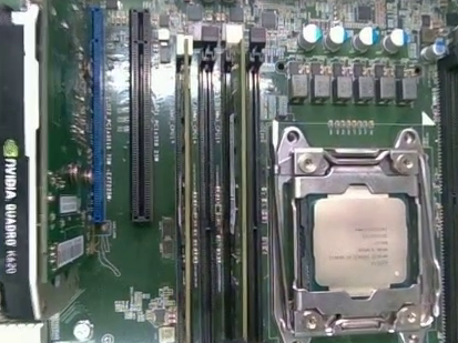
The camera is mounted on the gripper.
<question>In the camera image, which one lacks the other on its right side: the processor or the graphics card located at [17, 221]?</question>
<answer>the processor</answer>
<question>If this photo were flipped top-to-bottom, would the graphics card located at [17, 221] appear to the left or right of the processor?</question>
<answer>left</answer>
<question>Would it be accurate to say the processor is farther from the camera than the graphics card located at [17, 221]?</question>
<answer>yes</answer>
